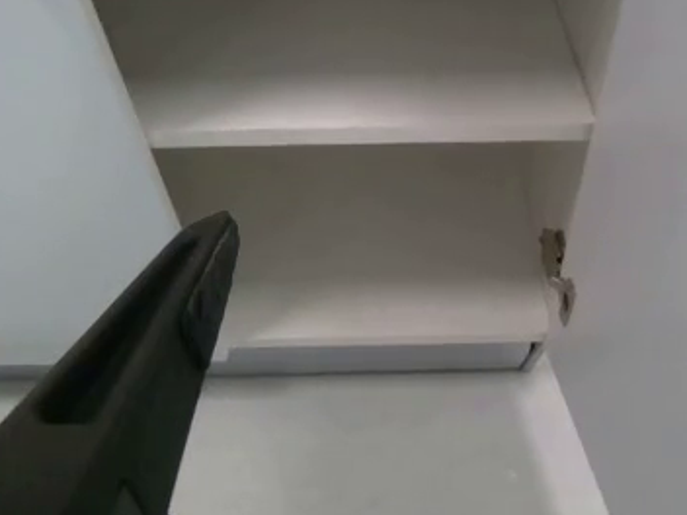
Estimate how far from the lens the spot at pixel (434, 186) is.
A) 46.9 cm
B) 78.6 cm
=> B)
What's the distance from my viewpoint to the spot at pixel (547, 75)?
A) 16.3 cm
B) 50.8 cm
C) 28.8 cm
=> B)
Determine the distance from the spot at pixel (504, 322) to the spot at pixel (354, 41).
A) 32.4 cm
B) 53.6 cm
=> A)
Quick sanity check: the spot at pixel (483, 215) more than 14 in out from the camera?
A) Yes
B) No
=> A)
